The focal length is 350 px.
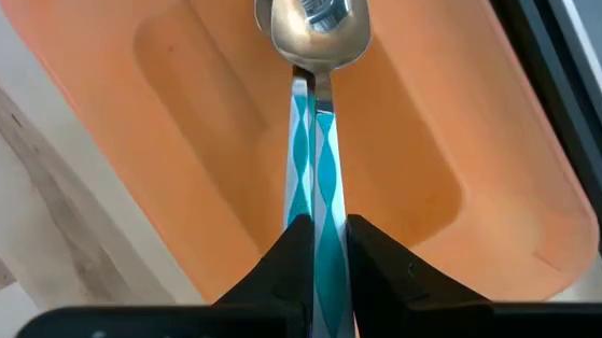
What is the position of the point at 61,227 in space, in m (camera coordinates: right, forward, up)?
(-0.118, 0.172, -0.029)

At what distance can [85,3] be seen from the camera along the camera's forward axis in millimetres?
164

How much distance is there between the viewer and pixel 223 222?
17.8 cm

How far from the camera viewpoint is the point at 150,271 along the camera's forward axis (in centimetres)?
17.7

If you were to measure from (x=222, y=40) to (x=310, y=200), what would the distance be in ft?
0.350

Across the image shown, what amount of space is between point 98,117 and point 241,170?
73 millimetres

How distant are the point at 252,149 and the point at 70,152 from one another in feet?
0.288

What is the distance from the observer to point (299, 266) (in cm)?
7.1

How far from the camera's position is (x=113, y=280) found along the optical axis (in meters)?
0.176

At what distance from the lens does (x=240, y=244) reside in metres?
0.179

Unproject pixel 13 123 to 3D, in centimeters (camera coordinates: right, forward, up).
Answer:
(-13.7, 16.6, 2.2)

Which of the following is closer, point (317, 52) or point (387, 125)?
point (317, 52)

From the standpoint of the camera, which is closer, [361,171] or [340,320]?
[340,320]

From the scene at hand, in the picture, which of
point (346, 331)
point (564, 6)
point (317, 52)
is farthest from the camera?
point (564, 6)

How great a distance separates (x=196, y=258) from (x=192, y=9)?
0.123 m

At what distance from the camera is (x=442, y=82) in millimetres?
178

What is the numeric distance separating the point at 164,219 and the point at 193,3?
106 mm

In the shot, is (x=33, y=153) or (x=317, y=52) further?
(x=33, y=153)

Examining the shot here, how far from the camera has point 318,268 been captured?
91mm

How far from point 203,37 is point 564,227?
0.214 metres

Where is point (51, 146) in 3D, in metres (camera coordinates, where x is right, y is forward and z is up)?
(-0.121, 0.168, 0.011)

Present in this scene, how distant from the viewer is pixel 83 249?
0.173 m

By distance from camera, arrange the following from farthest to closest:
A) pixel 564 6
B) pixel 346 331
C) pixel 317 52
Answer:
pixel 564 6, pixel 317 52, pixel 346 331
